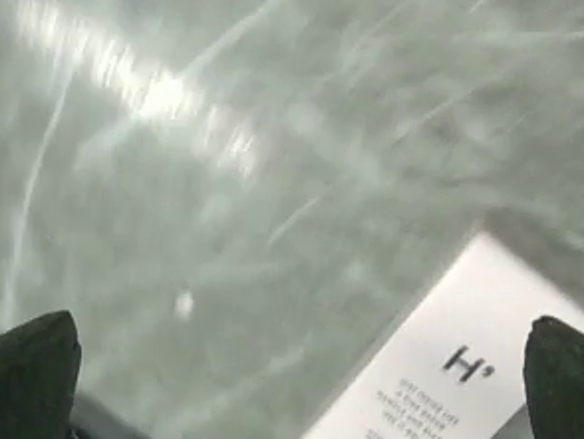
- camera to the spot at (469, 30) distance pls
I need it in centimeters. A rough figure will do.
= 30
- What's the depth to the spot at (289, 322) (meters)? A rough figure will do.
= 0.35
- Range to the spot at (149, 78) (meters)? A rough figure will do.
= 0.34
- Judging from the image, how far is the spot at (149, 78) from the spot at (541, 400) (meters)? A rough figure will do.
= 0.25
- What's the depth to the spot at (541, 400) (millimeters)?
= 135
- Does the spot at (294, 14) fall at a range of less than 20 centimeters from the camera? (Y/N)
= N
